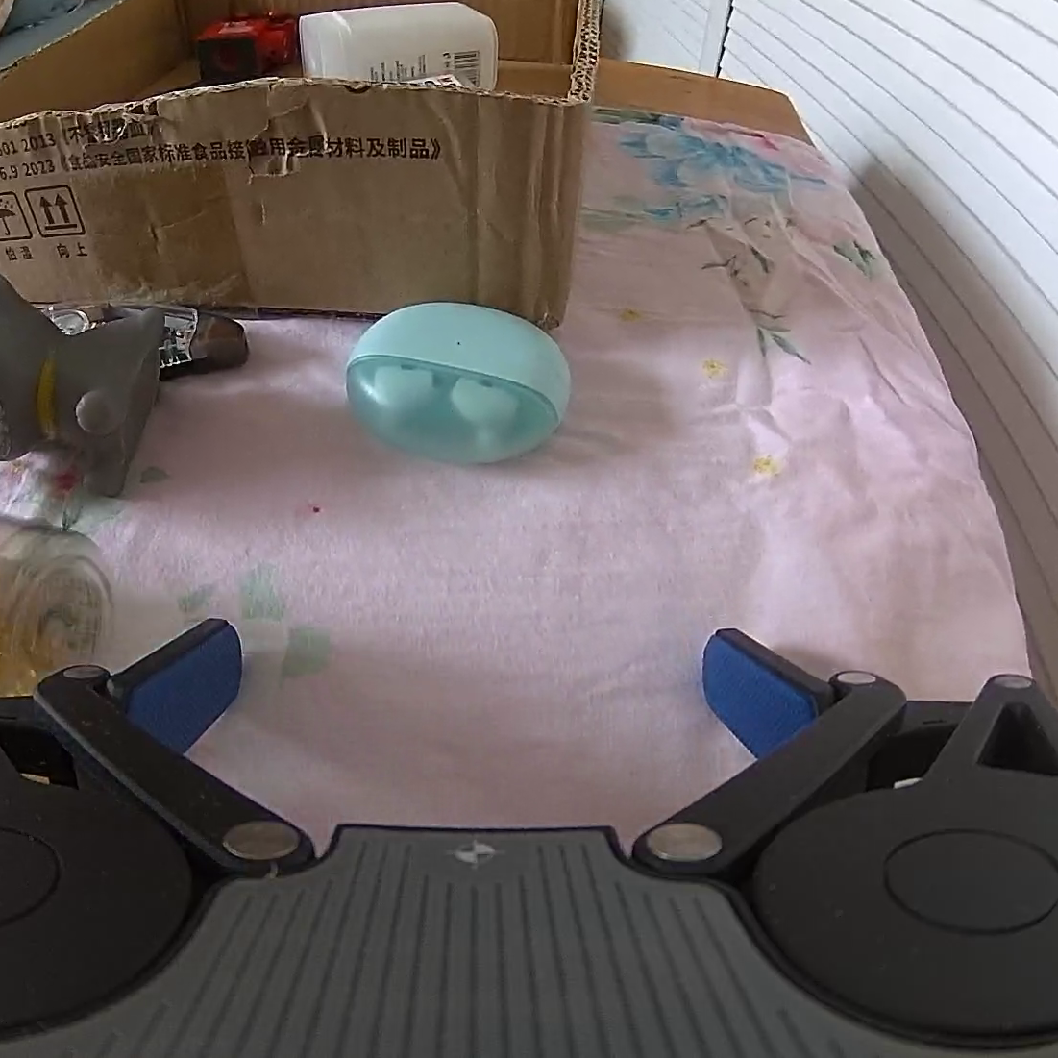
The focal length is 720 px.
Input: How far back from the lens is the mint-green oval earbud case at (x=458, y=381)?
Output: The camera is 0.178 m from the mint-green oval earbud case at (x=458, y=381).
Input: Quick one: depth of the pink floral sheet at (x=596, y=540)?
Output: Somewhere near 0.170 m.
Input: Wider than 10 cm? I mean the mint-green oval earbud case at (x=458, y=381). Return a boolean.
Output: false
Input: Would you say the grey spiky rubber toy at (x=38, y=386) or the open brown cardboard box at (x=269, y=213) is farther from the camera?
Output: Probably the open brown cardboard box.
